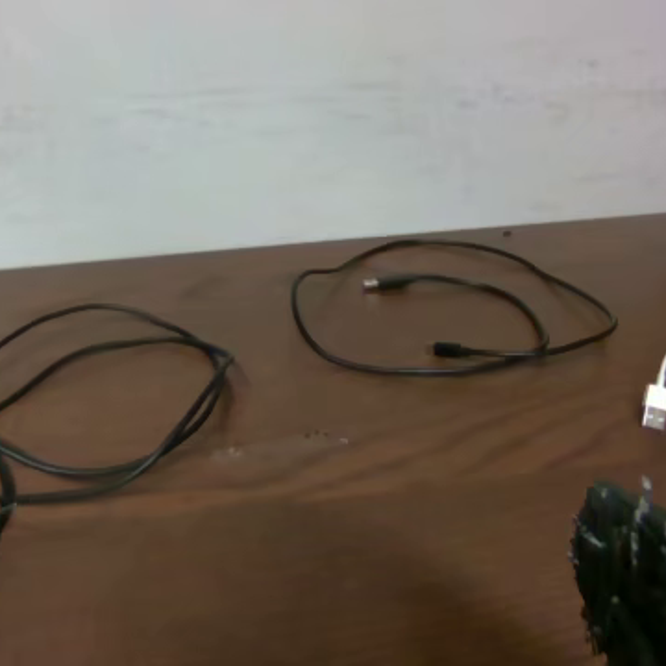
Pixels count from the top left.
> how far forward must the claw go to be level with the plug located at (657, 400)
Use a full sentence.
Depth-wise, along the approach, the plug located at (657, 400) lies in front of the fingers by 9.4 in.
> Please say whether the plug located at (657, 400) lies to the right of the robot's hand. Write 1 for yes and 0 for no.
1
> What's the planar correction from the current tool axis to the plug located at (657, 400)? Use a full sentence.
In the gripper frame, pointing the fingers straight at the plug located at (657, 400) calls for a shift of 9.3 in to the right and 4.6 in down.
